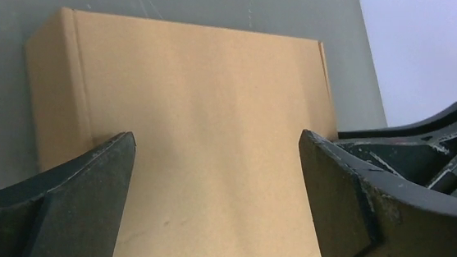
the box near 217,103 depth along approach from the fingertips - 5.2 centimetres
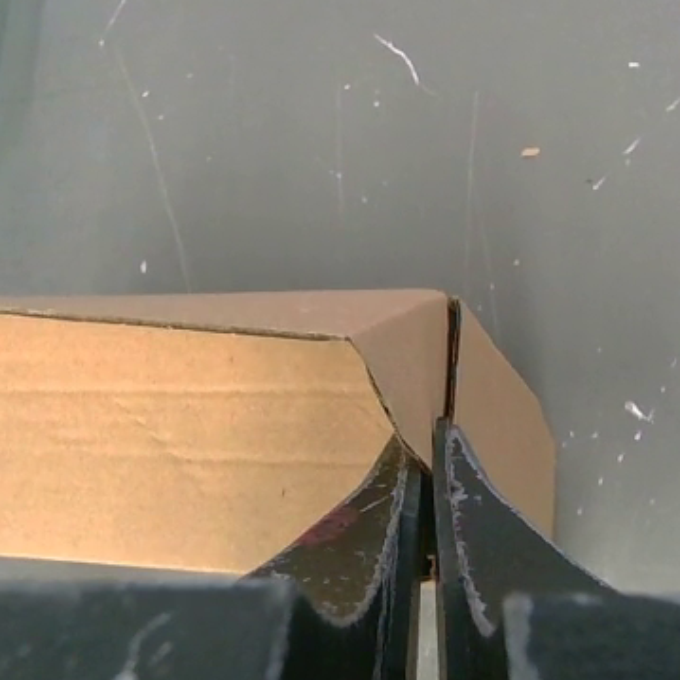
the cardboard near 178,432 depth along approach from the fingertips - 2.3 centimetres
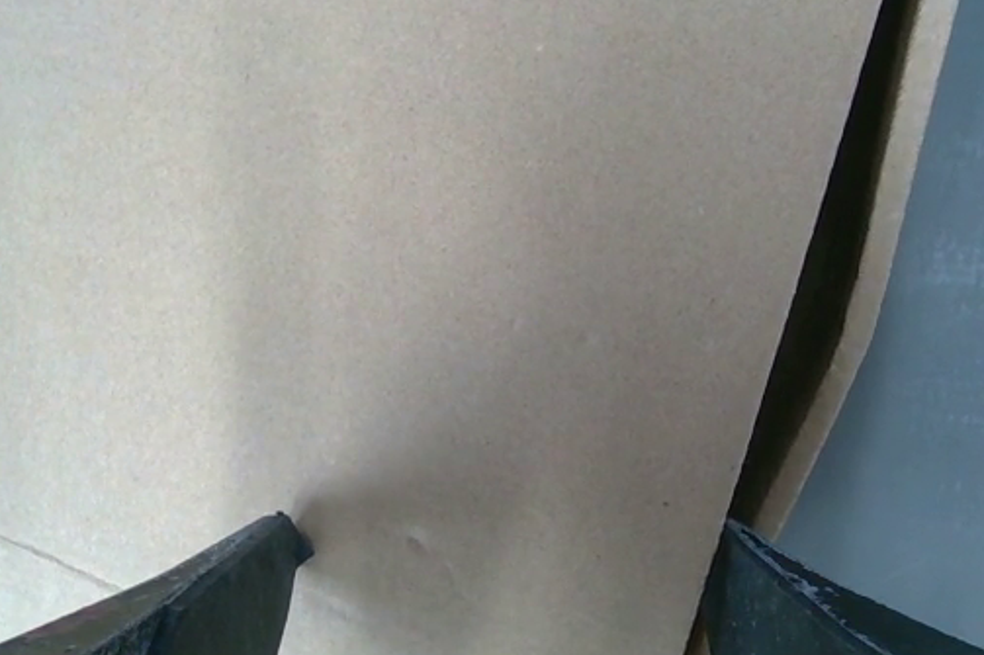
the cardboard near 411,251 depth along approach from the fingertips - 3.5 centimetres
